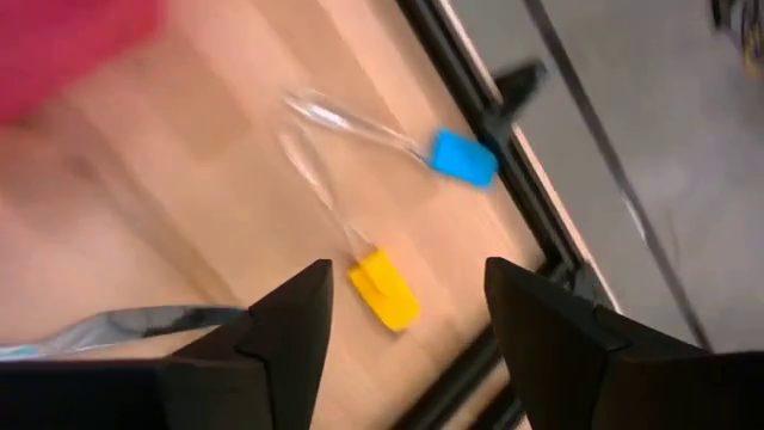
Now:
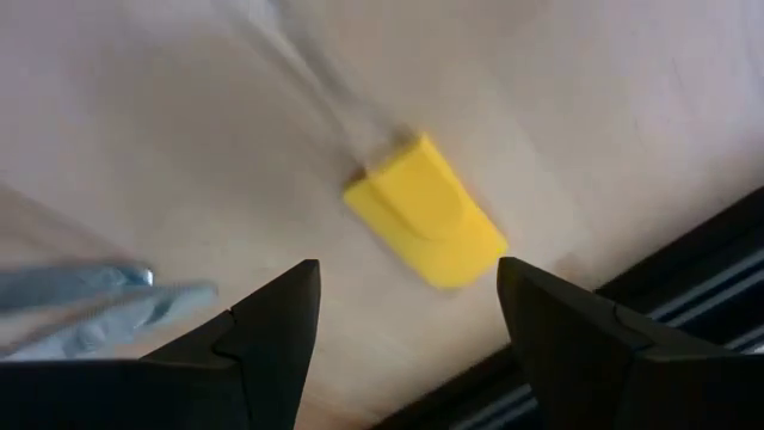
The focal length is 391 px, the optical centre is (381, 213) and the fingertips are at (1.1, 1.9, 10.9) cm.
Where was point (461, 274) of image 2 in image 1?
[401, 320]
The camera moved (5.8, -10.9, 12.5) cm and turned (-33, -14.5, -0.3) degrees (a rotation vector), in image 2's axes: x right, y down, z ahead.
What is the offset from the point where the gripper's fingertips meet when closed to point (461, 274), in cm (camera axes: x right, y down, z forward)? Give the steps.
Match in image 1: (401, 320)
Lens distortion: small
Corrected for the turn = (401, 320) rotated by (33, 14.5, 0.3) degrees = (508, 87)
Disparity in y = 87 - 274 = -187 px
Pixels from centre = 87 - 213 = -126 px
Depth = (focal length · move down - pixels from centre · move ahead) / disparity = (391 · (-10.9) - (-126) · 12.5) / (-187) = (-4261.9 - (-1575)) / (-187) = -2686.9 / (-187) = 14.4 cm
Right of the camera = (x - centre x) · depth / focal length = (461 - 381) · 14.4 / 391 = 2.9 cm
Down from the camera = (y - centre y) · depth / focal length = (274 - 213) · 14.4 / 391 = 2.2 cm
From the fingertips = (right, down, depth) - fingertips = (2.9, 2.2, 14.4) - (1.1, 1.9, 10.9) = (1.8, 0.3, 3.5) cm
Between the fingers? no
